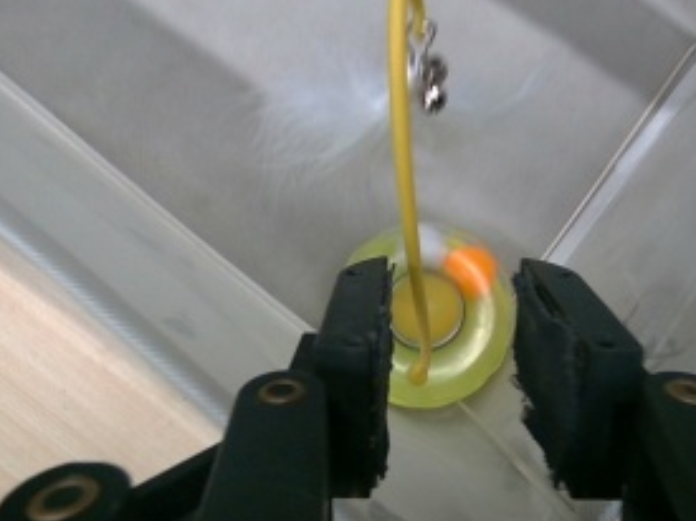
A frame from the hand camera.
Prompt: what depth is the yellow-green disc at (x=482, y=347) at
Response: 258 millimeters.

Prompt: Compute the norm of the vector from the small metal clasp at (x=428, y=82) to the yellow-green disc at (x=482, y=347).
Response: 154 millimeters.

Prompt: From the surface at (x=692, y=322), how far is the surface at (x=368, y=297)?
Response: 85 millimeters.

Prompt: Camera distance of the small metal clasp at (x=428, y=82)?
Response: 311 millimeters.

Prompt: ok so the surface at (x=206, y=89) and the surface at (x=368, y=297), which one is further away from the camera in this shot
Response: The surface at (x=206, y=89).

